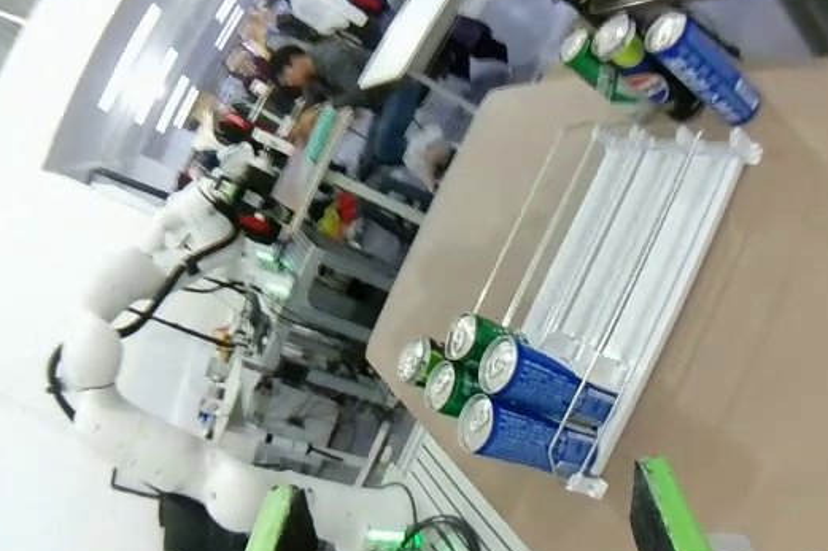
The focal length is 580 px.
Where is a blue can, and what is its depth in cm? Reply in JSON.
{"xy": [518, 375], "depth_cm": 47.9}
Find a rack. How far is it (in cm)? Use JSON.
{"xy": [611, 294], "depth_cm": 61.0}
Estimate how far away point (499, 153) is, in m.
0.954
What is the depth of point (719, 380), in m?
0.474
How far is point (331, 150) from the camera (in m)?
2.250
